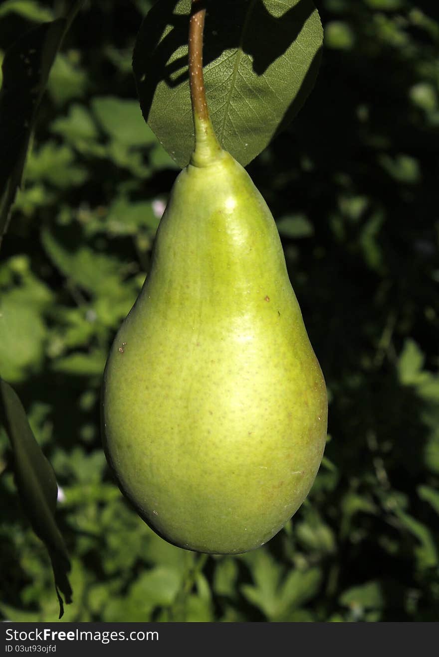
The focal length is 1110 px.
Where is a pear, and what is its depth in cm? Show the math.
Pixel: (212, 362)
Opposite edges: (204, 12), (216, 552)
Apparent size = sqrt((216 - 204)**2 + (552 - 12)**2) = 540 px
Physical size ~ 14.5 cm
Depth = focal length * physical size / apparent size = 1110 * 14.5 / 540 = 29.8 cm
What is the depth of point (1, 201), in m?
0.30
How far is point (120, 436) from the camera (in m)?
0.30
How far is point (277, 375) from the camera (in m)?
0.29
